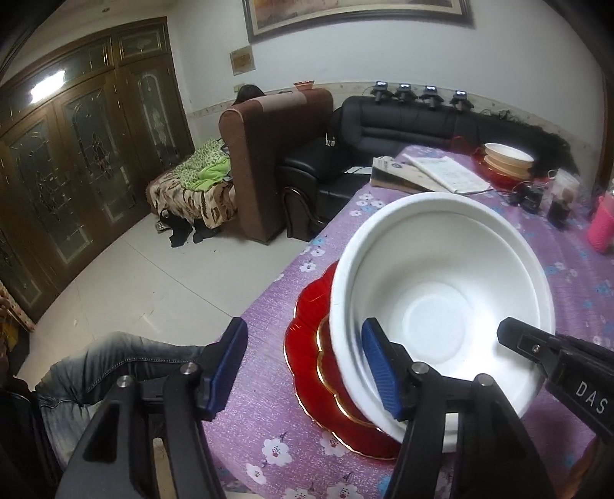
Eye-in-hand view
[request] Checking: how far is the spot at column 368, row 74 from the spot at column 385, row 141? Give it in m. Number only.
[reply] 0.584
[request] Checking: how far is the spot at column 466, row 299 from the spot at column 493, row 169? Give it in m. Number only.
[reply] 0.506
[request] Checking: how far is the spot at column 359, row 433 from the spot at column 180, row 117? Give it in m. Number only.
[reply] 3.255
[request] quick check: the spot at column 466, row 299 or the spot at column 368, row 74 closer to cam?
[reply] spot at column 466, row 299
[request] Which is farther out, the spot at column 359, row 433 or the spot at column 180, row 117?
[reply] spot at column 180, row 117
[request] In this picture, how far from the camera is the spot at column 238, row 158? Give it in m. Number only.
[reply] 1.144
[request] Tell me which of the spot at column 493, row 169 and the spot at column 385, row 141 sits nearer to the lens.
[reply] spot at column 493, row 169
